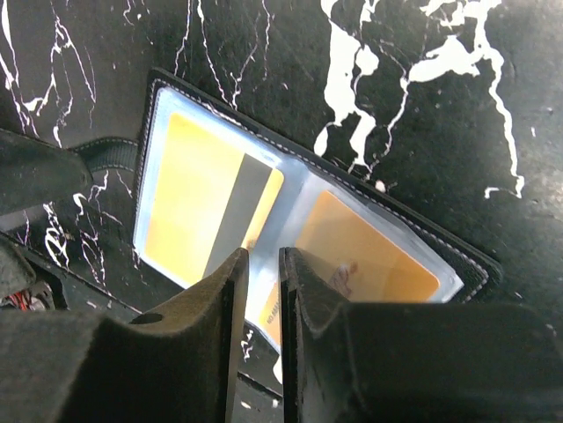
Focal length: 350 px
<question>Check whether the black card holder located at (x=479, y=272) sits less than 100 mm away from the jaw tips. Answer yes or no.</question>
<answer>yes</answer>
